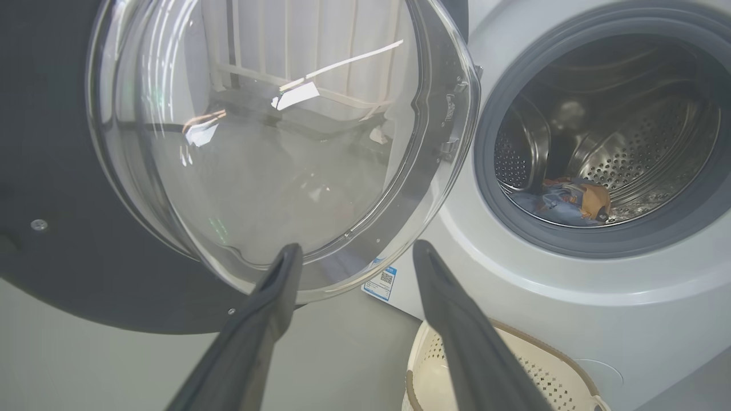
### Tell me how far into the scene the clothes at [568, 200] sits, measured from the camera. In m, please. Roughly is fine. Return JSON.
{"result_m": 0.50}

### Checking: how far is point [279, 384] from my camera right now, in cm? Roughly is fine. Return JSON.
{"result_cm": 48}

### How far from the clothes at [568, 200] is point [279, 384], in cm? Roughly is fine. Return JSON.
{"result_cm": 62}

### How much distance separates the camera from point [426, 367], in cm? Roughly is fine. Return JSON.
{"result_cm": 54}

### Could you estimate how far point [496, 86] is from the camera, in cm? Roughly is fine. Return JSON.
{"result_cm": 37}

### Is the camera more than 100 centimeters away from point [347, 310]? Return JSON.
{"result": false}

